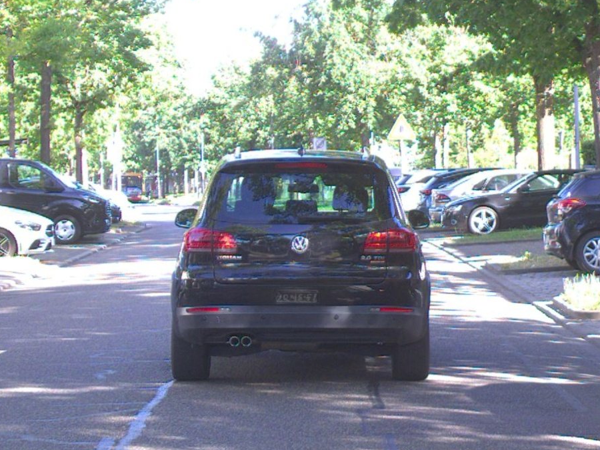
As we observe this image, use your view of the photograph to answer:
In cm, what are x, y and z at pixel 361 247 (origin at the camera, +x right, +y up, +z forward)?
(41, -15, 1524)

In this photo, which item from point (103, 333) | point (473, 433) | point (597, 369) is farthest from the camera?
point (103, 333)

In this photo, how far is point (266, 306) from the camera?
50.0 feet

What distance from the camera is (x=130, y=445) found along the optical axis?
41.8ft

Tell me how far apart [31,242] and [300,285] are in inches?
1039

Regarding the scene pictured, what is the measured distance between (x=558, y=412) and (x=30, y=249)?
89.8ft

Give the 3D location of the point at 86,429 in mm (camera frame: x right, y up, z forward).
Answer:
(-1268, -1209, 13643)

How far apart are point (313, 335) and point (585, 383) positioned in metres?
2.39

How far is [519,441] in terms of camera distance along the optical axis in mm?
12855

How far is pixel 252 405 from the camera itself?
14.8 m

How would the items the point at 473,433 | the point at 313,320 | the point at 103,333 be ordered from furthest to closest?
1. the point at 103,333
2. the point at 313,320
3. the point at 473,433

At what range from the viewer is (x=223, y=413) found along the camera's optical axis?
14.3 meters

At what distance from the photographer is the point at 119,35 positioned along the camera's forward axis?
6063cm

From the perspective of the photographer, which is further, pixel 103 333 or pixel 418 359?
pixel 103 333

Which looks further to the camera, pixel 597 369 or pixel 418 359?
pixel 597 369

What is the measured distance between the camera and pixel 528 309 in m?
25.7

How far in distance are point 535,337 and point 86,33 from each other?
111ft

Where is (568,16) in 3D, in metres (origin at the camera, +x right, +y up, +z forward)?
(5.48, 4.24, 46.52)

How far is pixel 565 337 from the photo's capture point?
21167 millimetres

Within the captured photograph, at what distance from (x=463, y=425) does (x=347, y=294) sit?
1746 millimetres

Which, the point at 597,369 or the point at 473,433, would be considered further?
the point at 597,369

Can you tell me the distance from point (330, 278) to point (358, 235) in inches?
13.4

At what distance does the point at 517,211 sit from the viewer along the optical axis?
49.5m
